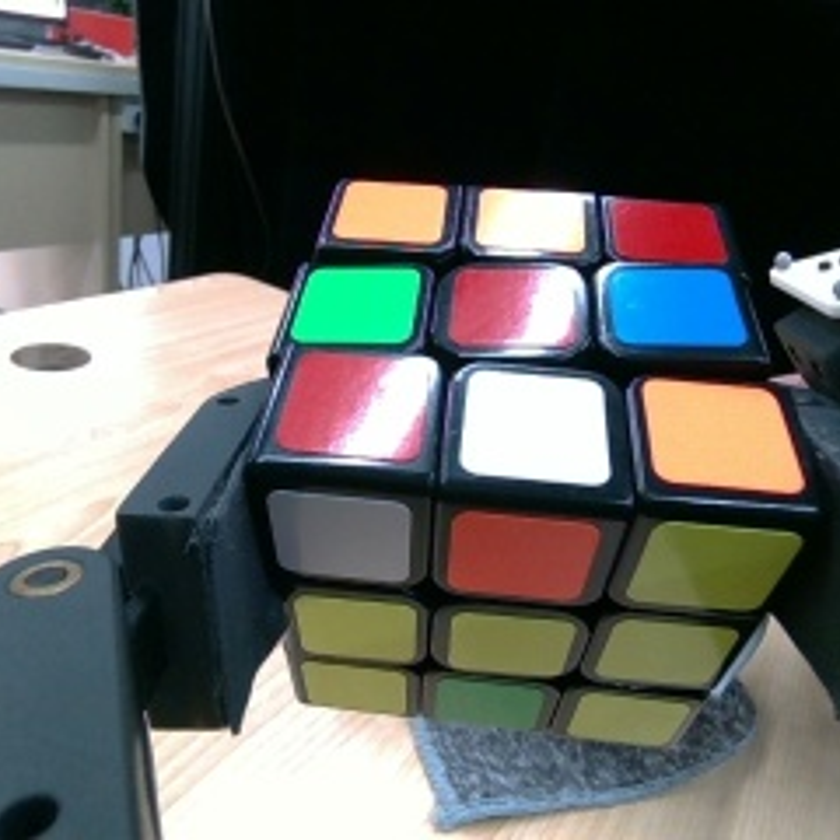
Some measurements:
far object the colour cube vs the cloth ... the cloth
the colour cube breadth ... 6 cm
